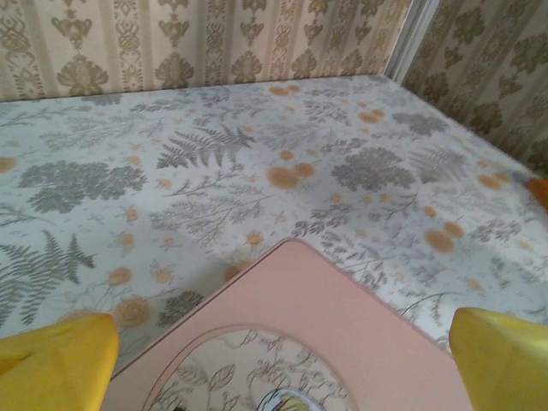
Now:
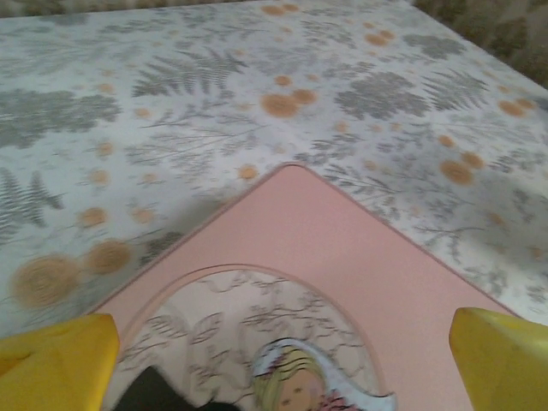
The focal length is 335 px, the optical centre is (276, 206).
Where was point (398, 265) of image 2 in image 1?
[378, 328]
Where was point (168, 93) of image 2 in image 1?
[187, 165]
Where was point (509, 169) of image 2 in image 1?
[487, 238]
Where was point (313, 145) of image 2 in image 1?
[312, 215]
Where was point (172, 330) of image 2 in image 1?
[195, 379]
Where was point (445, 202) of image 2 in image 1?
[428, 268]
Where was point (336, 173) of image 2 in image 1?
[332, 240]
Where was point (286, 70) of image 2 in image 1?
[289, 145]
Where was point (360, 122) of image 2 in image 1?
[353, 194]
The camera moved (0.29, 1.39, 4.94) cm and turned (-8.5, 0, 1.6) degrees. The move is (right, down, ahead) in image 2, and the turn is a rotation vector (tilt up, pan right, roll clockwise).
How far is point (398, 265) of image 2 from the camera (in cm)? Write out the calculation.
Same point in image 1: (378, 328)
Lens distortion: small
Without the rotation = (378, 328) rotated by (8.5, 0, -1.6) degrees = (376, 272)
Parallax in x = 376 - 398 = -22 px
Pixels from centre = 376 - 276 = 100 px
Depth = (focal length · move right - pixels from centre · move ahead) / parallax = (335 · 0.29 - 100 · 4.94) / (-22) = (97.15 - 494) / (-22) = -396.85 / (-22) = 18.0 cm
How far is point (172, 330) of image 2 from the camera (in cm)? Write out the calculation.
Same point in image 1: (195, 379)
Lens distortion: small
Without the rotation = (195, 379) rotated by (8.5, 0, -1.6) degrees = (204, 322)
Parallax in x = 204 - 172 = 32 px
Pixels from centre = 204 - 276 = -72 px
Depth = (focal length · move right - pixels from centre · move ahead) / parallax = (335 · 0.29 - (-72) · 4.94) / 32 = (97.15 - (-355.68)) / 32 = 452.83 / 32 = 14.2 cm
